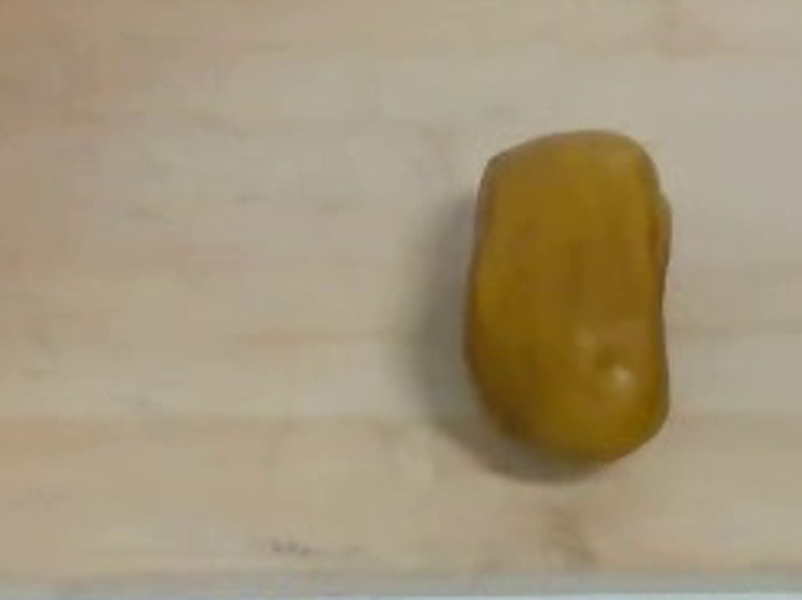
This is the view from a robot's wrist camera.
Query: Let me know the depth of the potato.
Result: 49.8 centimeters.
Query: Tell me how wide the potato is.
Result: I'd put it at 5.1 centimeters.
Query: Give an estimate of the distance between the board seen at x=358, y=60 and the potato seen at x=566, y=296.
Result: I get 13.0 centimeters.
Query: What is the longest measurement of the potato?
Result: It's about 9.0 centimeters long.
